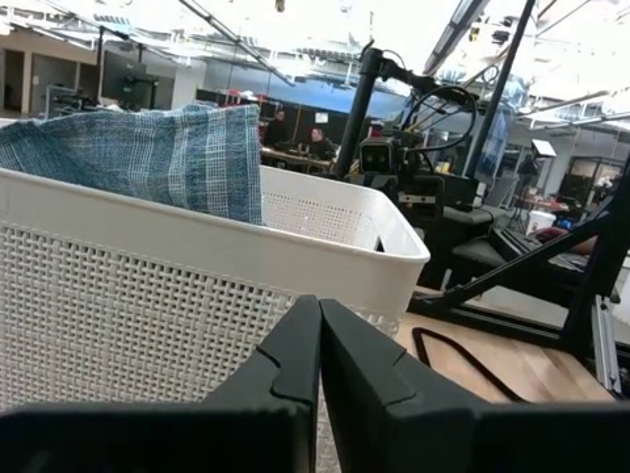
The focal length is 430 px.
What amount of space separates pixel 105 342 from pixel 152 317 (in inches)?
0.96

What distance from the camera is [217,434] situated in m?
0.035

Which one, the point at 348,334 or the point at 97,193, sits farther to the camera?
the point at 97,193

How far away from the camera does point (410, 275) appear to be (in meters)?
0.160

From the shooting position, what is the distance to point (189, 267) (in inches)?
5.98

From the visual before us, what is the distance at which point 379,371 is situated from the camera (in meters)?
0.068

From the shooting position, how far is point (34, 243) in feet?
0.503

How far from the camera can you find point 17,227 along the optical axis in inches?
5.97

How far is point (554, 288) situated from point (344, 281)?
2.013 ft

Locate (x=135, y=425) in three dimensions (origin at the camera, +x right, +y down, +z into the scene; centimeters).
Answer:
(-1.5, 1.6, 3.4)

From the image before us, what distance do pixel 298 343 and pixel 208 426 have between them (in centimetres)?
4.4

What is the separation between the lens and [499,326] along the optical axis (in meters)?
0.526

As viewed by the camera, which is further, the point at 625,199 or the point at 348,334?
the point at 625,199

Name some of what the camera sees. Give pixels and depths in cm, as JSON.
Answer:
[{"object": "blue-grey cloth", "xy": [146, 150], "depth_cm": 15.3}]

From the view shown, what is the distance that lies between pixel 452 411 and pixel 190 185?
127 millimetres

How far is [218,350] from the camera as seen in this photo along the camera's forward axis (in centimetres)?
16.0

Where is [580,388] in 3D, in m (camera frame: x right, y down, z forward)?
(0.262, 0.151, 0.440)

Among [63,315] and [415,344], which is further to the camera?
[415,344]
